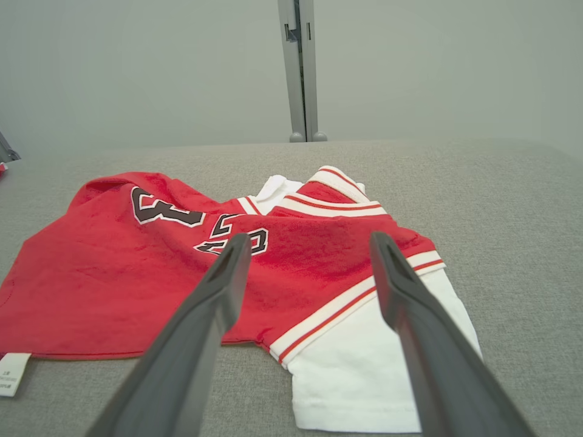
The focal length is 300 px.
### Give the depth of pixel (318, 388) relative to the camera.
roughly 19.7 cm

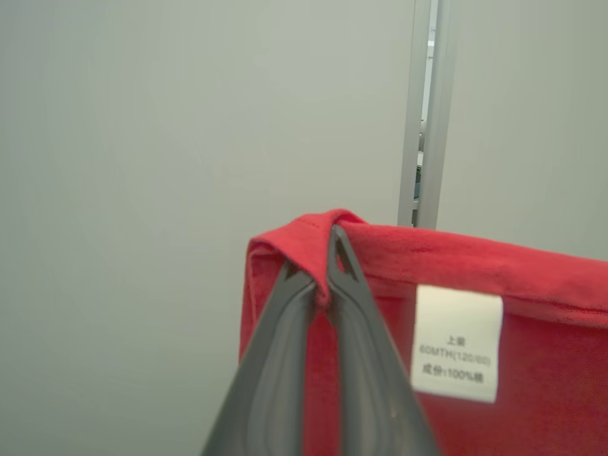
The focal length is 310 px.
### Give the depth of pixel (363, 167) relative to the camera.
roughly 55.9 cm

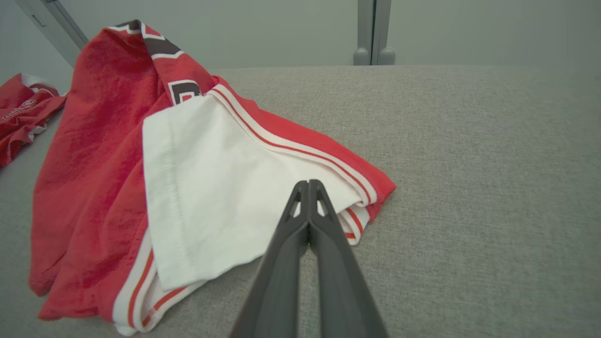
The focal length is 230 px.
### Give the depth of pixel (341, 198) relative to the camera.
roughly 14.1 cm

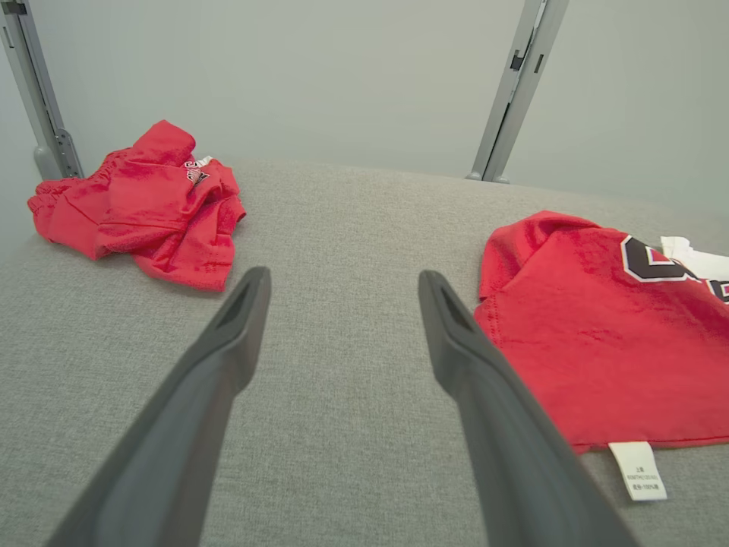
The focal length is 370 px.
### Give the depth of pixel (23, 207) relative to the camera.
roughly 64.9 cm

